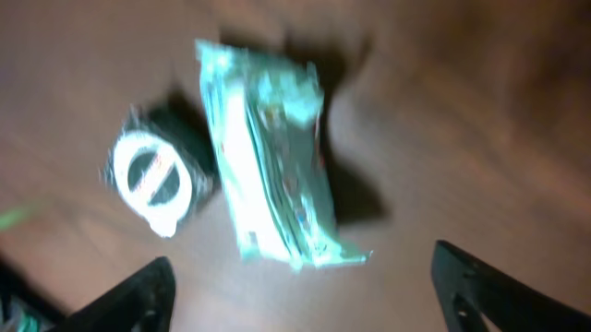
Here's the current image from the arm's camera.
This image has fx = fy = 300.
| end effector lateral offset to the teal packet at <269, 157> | left: 1 cm |
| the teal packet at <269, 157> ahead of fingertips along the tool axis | 5 cm |
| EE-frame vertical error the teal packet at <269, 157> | up: 2 cm |
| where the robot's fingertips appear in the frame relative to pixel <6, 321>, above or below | above |
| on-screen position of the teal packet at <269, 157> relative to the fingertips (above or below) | above |
